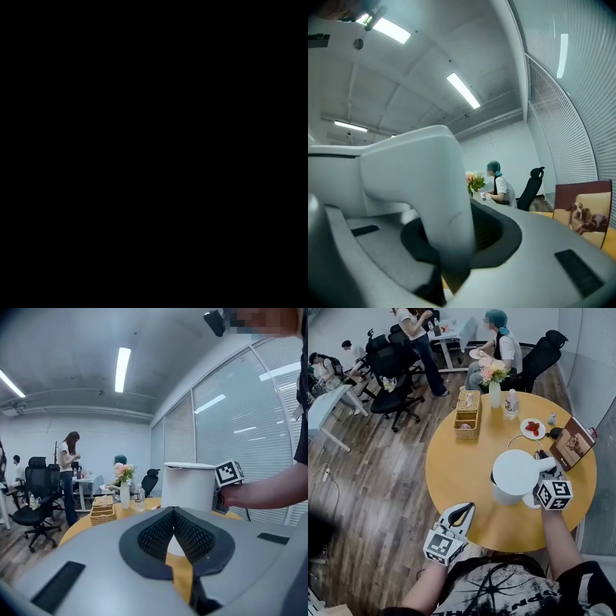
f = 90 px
Question: I'd like the distance from the camera to pixel [212, 458].
Answer: 1.00m

Question: Depth to pixel [112, 392], please.
Answer: 2.71m

Question: If you measured from the camera, how much farther would pixel [166, 447] be than pixel [233, 436]?
Answer: 1.44m

Question: Looking at this photo, what's the depth of pixel [144, 449]?
Answer: 3.47m

Question: What distance separates pixel [165, 392] from the camera?
Answer: 2.33m

Question: Distance between pixel [166, 447] and pixel [233, 436] please
Answer: 1.52m

Question: Camera-to-pixel [141, 387] range?
Answer: 2.81m

